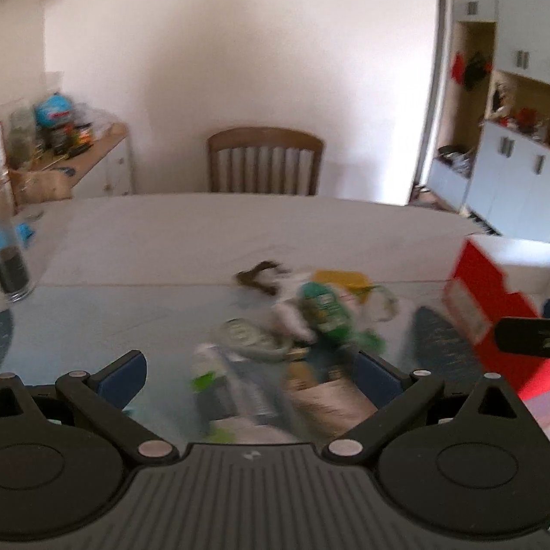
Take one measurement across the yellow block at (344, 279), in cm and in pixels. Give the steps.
Actual size ≈ 7.0 cm
Edges: (322, 269), (369, 292)
Apparent size = sqrt((369 - 322)^2 + (292 - 269)^2) = 52 px
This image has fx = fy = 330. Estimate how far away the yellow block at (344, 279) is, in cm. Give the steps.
Distance = focal length * actual size / apparent size = 330 * 7.0 / 52 = 44.4 cm
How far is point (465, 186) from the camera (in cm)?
233.4
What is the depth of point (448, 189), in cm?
258.3
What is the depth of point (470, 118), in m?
2.36
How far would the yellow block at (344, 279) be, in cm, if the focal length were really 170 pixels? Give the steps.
Distance = focal length * actual size / apparent size = 170 * 7.0 / 52 = 22.9 cm
